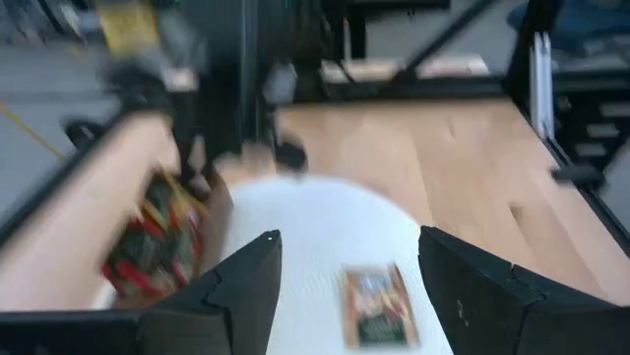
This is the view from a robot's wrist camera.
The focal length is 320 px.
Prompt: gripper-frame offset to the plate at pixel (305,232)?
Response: Shift 2.5cm left, 13.2cm down and 23.9cm forward.

